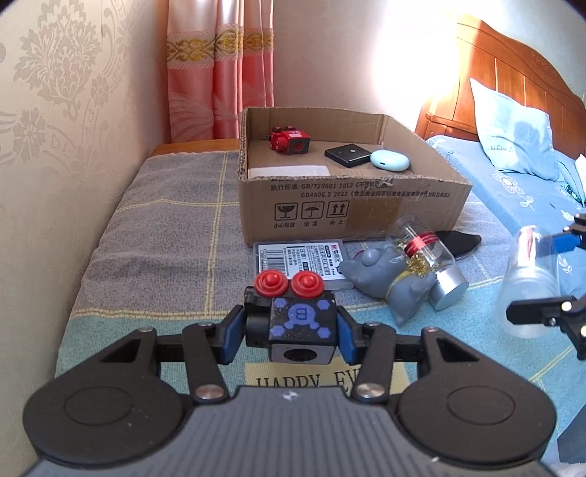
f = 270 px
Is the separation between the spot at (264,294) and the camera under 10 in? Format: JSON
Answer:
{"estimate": true}
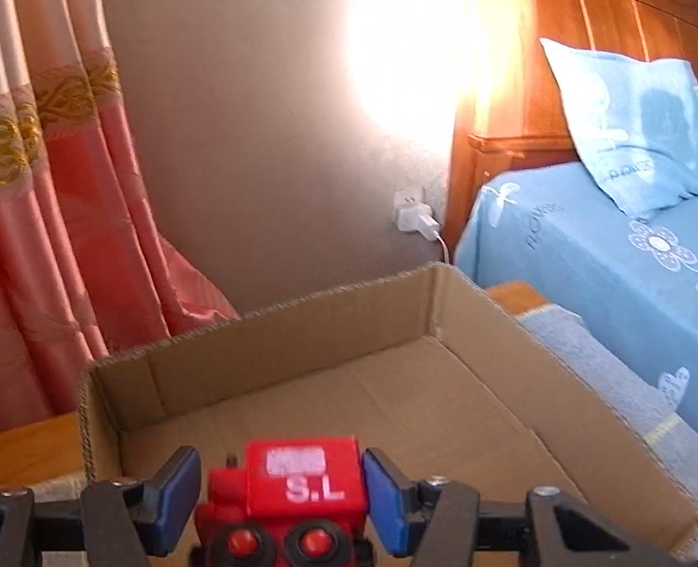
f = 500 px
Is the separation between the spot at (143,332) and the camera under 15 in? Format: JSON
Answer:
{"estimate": false}
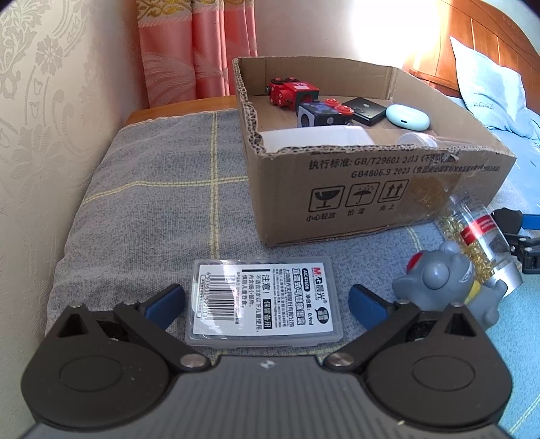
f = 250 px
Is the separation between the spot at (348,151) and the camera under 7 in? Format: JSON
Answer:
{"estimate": true}
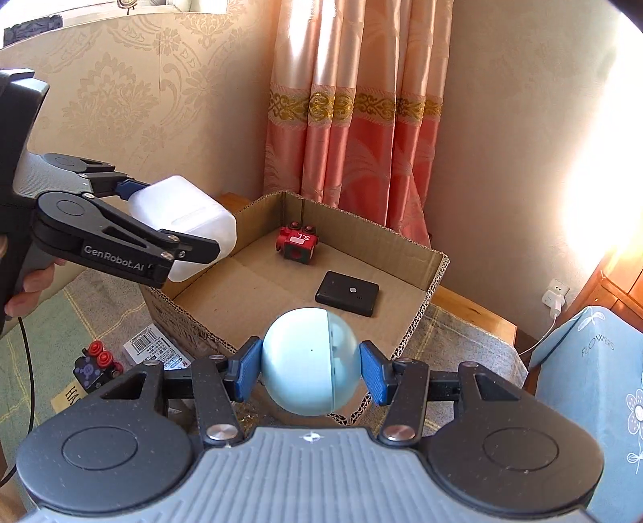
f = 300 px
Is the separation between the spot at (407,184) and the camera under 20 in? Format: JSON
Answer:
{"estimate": false}
